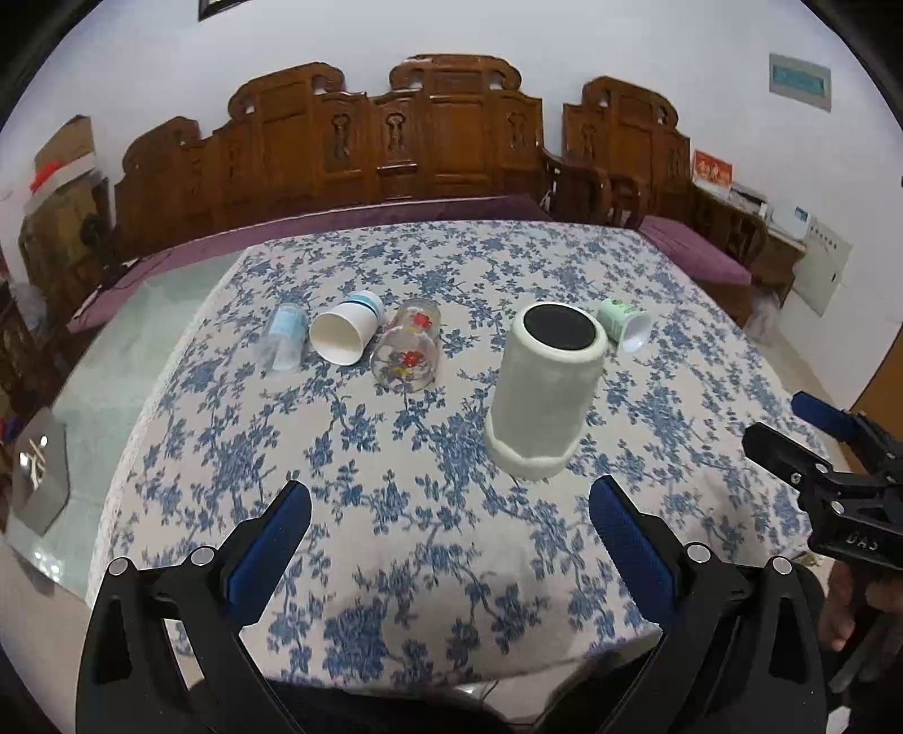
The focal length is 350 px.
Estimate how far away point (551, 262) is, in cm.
59.8
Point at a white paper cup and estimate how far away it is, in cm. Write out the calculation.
Pixel: (343, 330)
Opposite edges: (325, 311), (370, 339)
Size in the image = sqrt((370 - 325)^2 + (339 - 311)^2) = 53 px
Actual size: about 6.0 cm
Distance = focal length * actual size / size in the image = 350 * 6.0 / 53 = 39.6 cm
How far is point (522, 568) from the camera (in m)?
0.239
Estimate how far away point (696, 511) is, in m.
0.259
